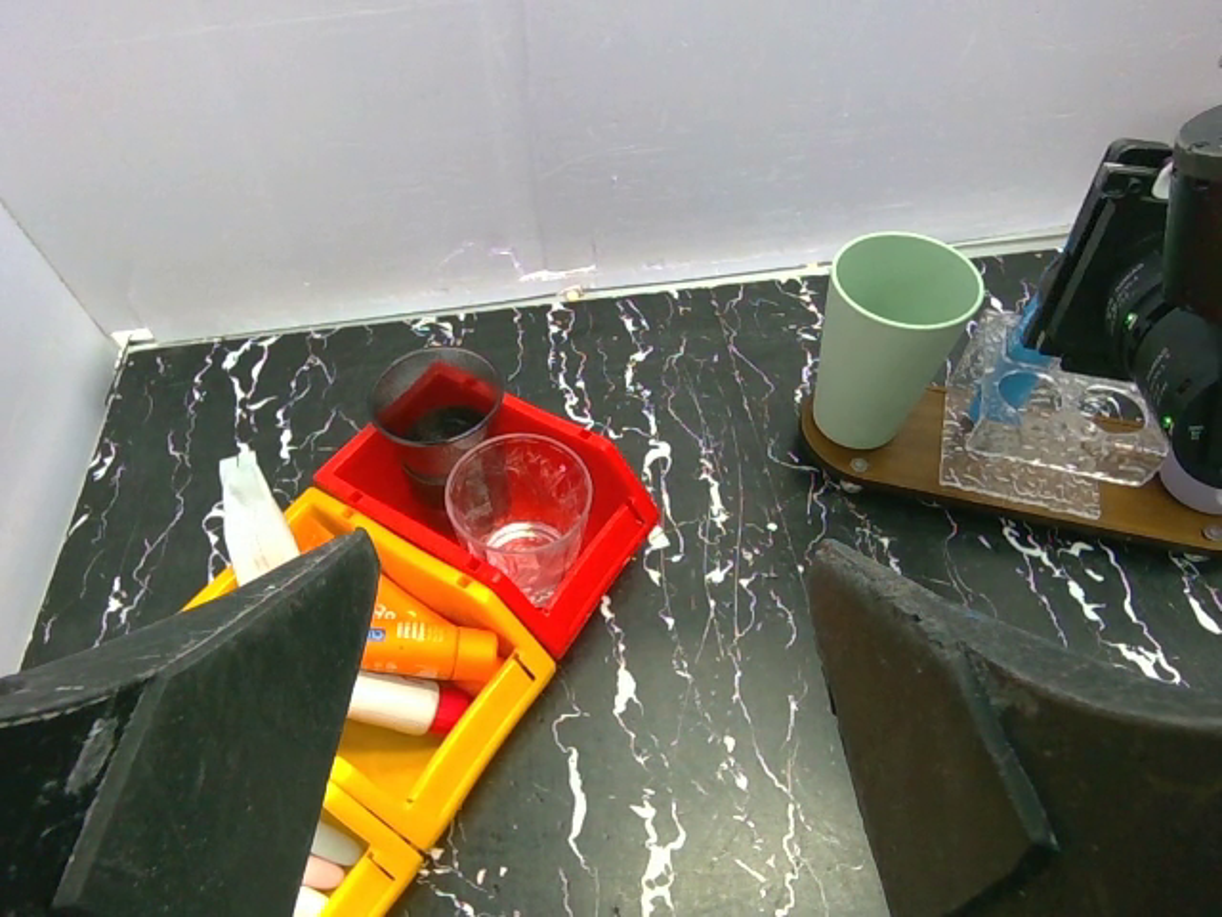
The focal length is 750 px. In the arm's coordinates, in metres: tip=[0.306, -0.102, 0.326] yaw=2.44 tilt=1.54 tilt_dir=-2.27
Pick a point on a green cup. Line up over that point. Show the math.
Green cup: at (905, 295)
Where the gripper would land: (602, 864)
Error right in the picture ≈ 0.197 m
Error up in the picture ≈ 0.309 m
Picture right, in the arm's axes = (cos(yaw), sin(yaw)) = (cos(2.44), sin(2.44)) = (-0.764, 0.645)
Picture up, in the arm's axes = (-sin(yaw), cos(yaw)) = (-0.645, -0.764)
Move = error right · picture right + error up · picture up = 0.197 · (-0.764, 0.645) + 0.309 · (-0.645, -0.764) = (-0.350, -0.109) m
New position = tip + move = (0.306, -0.102) + (-0.350, -0.109) = (-0.044, -0.211) m
Length of the move = √((-0.350)² + (-0.109)²) = 0.367 m
Lined up to begin with (within 0.02 m)? 0.367 ≥ 0.02, so no
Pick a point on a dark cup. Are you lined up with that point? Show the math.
Dark cup: at (434, 402)
Where the gripper would land: (602, 864)
Error right in the picture ≈ -0.112 m
Error up in the picture ≈ 0.261 m
Picture right, in the arm's axes = (cos(yaw), sin(yaw)) = (cos(2.44), sin(2.44)) = (-0.764, 0.645)
Picture up, in the arm's axes = (-sin(yaw), cos(yaw)) = (-0.645, -0.764)
Move = error right · picture right + error up · picture up = -0.112 · (-0.764, 0.645) + 0.261 · (-0.645, -0.764) = (-0.083, -0.272) m
New position = tip + move = (0.306, -0.102) + (-0.083, -0.272) = (0.223, -0.374) m
Length of the move = √((-0.083)² + (-0.272)²) = 0.284 m
Lined up (within 0.02 m)? 0.284 ≥ 0.02, so no
